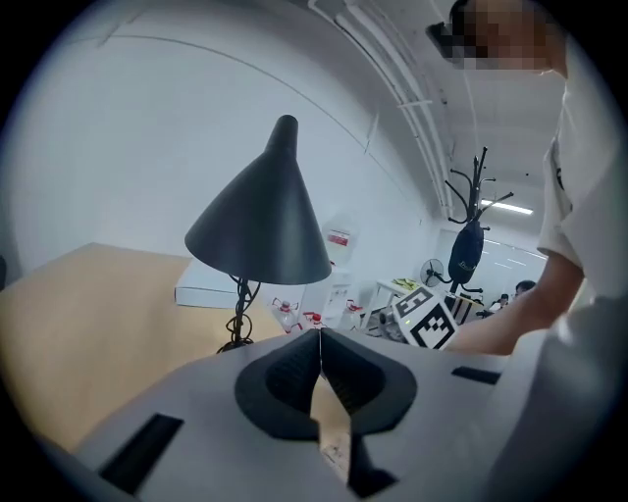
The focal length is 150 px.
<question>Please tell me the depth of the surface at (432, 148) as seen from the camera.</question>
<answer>Approx. 1.55m</answer>
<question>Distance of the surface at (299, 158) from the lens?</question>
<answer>Approx. 1.02m</answer>
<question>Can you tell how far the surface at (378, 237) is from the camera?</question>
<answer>Approx. 1.95m</answer>
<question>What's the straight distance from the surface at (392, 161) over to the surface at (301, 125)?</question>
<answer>Approx. 1.48m</answer>
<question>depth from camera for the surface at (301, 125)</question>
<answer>Approx. 0.94m</answer>
